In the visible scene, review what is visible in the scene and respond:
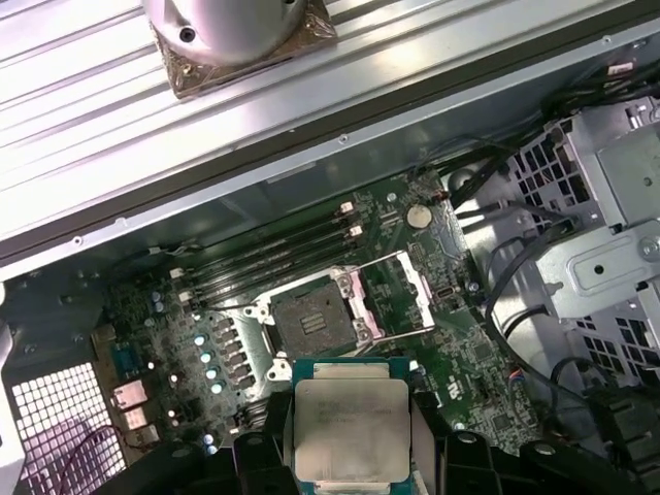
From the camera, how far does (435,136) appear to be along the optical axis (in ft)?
0.88

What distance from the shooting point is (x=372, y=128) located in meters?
0.20

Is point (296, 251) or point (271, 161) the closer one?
point (271, 161)

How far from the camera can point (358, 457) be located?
151mm

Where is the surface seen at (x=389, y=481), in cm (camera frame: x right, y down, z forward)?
(2.3, 8.5, 15.1)

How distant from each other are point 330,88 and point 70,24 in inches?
10.12

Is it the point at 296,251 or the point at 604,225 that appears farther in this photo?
the point at 296,251

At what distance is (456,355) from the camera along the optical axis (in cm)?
33.5

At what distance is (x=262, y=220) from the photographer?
1.108 ft

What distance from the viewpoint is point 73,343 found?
276 mm

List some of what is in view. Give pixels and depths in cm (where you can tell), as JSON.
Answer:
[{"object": "cpu cover", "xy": [417, 290]}, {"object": "dark square socket", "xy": [307, 317], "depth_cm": 33.5}]

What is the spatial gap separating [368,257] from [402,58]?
0.626ft

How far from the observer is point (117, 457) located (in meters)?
0.29

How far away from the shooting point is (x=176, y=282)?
1.076 feet

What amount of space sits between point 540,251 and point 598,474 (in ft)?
0.63

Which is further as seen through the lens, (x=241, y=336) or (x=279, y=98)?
(x=279, y=98)

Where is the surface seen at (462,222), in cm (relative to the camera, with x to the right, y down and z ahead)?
(11.8, -2.6, 35.8)

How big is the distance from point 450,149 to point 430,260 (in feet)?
0.30
